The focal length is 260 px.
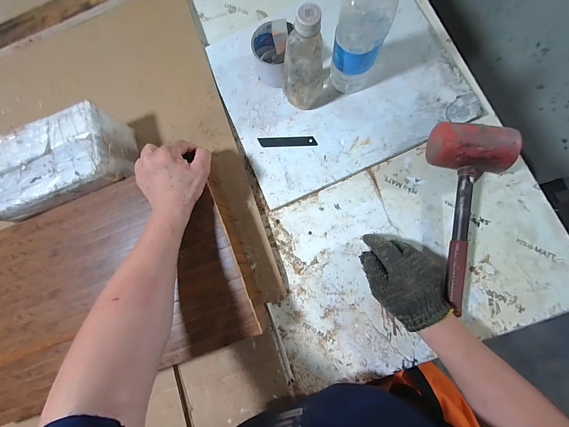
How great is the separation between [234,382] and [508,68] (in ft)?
4.006

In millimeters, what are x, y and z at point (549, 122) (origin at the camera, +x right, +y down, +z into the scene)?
(897, -307, 893)

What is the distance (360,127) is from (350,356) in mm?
361

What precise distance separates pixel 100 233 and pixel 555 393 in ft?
5.697

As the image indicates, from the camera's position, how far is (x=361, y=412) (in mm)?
293

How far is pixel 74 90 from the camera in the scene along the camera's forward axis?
0.514m

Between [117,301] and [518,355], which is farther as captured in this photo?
[518,355]

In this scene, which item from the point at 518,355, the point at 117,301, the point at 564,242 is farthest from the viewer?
the point at 518,355

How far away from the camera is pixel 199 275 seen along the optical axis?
371 mm

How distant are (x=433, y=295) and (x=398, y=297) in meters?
0.046

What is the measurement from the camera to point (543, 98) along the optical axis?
863 millimetres

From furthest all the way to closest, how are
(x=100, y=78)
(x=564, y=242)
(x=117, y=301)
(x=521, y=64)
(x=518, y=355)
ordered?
(x=518, y=355) > (x=521, y=64) > (x=100, y=78) > (x=564, y=242) > (x=117, y=301)

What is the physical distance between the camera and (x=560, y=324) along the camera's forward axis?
3.599 feet

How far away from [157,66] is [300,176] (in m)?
0.346

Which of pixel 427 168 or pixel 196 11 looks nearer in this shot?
pixel 427 168

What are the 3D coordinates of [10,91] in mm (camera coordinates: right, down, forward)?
(-541, -240, 521)

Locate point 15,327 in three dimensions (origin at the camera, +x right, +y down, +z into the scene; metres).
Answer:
(-0.396, 0.168, 0.388)

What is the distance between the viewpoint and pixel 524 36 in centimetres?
78.8

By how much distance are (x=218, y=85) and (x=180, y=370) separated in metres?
0.482

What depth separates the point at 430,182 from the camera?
422mm

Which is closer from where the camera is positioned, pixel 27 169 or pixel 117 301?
pixel 117 301

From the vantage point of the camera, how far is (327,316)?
1.348ft

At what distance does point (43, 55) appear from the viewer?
528 millimetres
